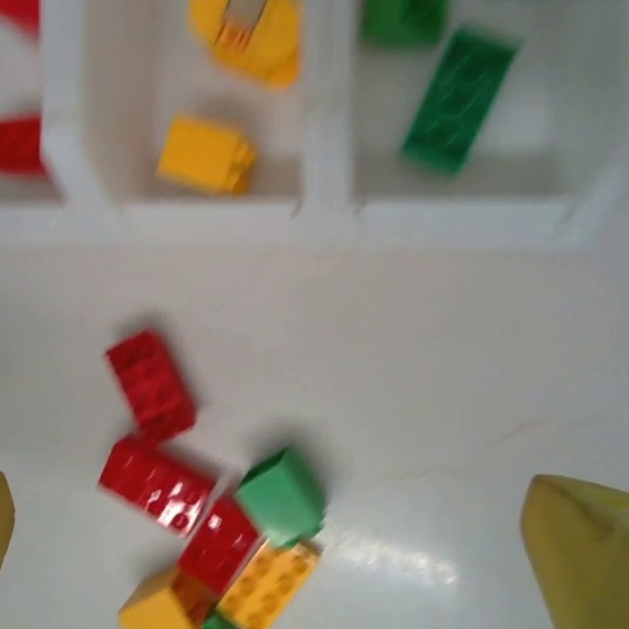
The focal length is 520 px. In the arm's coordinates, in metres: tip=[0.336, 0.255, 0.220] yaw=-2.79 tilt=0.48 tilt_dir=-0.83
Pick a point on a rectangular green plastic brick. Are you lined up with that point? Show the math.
Rectangular green plastic brick: pixel (392, 22)
Where the gripper would land: (336, 365)
Gap right in the picture ≈ 0.029 m
Gap up in the picture ≈ 0.175 m
Picture right, in the arm's axes = (cos(yaw), sin(yaw)) = (cos(-2.79), sin(-2.79)) = (-0.939, -0.344)
Picture up, in the arm's axes = (-sin(yaw), cos(yaw)) = (0.344, -0.939)
Move = gap right × picture right + gap up × picture up = 0.029 × (-0.939, -0.344) + 0.175 × (0.344, -0.939) = (0.033, -0.174) m
Target = tip + move = (0.336, 0.255) + (0.033, -0.174) = (0.369, 0.081) m
Length of the move = √(0.033² + (-0.174)²) = 0.177 m
Lined up (within 0.02 m)? 0.177 ≥ 0.02, so no
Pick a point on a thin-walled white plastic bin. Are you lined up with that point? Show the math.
Thin-walled white plastic bin: pixel (115, 66)
Where the gripper would land: (336, 365)
Gap right in the picture ≈ -0.108 m
Gap up in the picture ≈ 0.156 m
Picture right, in the arm's axes = (cos(yaw), sin(yaw)) = (cos(-2.79), sin(-2.79)) = (-0.939, -0.344)
Picture up, in the arm's axes = (-sin(yaw), cos(yaw)) = (0.344, -0.939)
Move = gap right × picture right + gap up × picture up = -0.108 × (-0.939, -0.344) + 0.156 × (0.344, -0.939) = (0.155, -0.109) m
Target = tip + move = (0.336, 0.255) + (0.155, -0.109) = (0.491, 0.146) m
Length of the move = √(0.155² + (-0.109)²) = 0.189 m
Lined up (within 0.02 m)? 0.189 ≥ 0.02, so no
